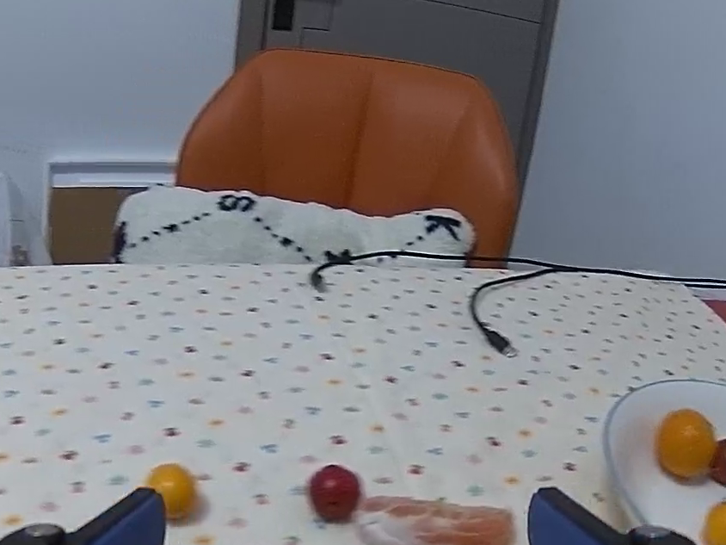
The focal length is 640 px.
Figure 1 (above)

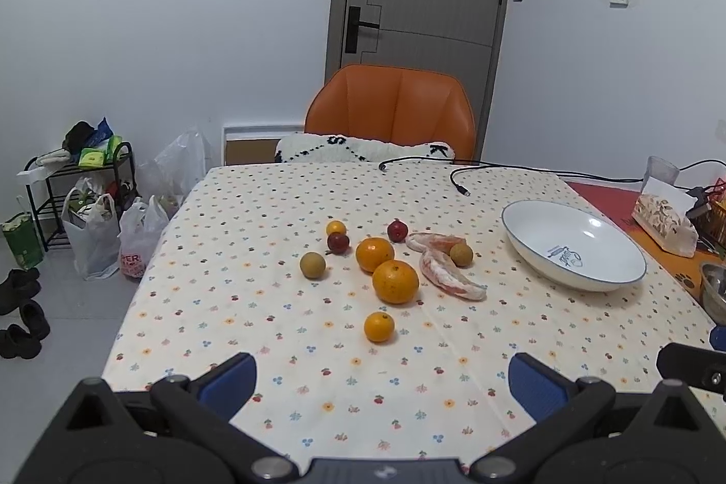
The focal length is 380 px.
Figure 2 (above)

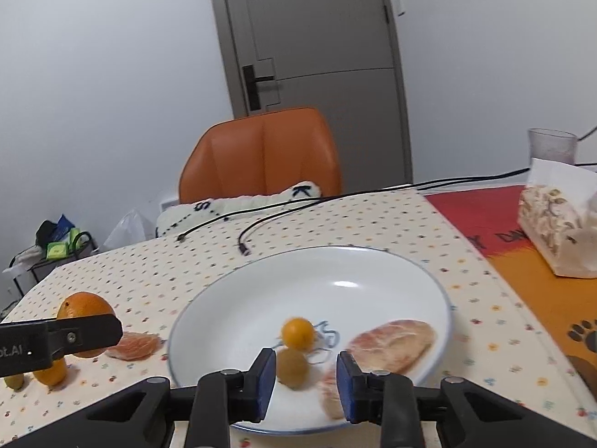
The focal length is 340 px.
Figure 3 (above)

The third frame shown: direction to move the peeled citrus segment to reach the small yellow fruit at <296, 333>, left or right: right
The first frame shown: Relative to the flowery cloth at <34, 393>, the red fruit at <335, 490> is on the right in the image.
